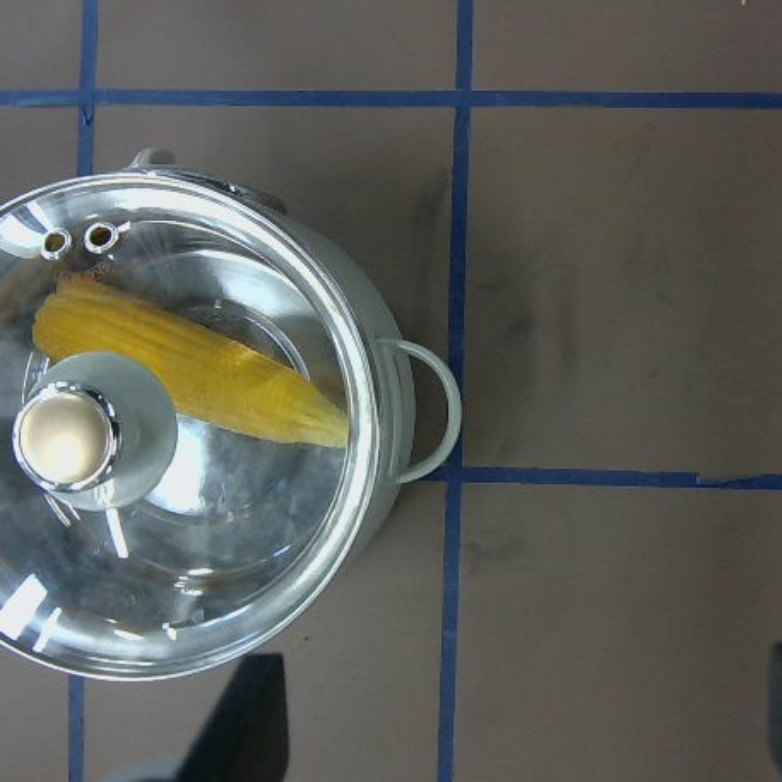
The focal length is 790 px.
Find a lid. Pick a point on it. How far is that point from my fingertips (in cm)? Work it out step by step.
Where the fingertips would meet: at (522, 663), depth ≈ 16.0 cm
Lid: at (144, 426), depth ≈ 33.3 cm
Forward = object depth - fingertip depth = 33.3 - 16.0 = 17.3 cm
Right of the fingertips ≈ -14.7 cm
Down from the fingertips ≈ -3.4 cm
Straight-line distance = √(forward² + right² + down²) = √(17.3² + (-14.7)² + (-3.4)²) = 23.0 cm
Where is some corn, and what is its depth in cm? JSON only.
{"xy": [225, 384], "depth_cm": 41.4}
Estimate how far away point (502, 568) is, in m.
0.50
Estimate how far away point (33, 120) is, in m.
0.51
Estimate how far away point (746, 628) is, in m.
0.50
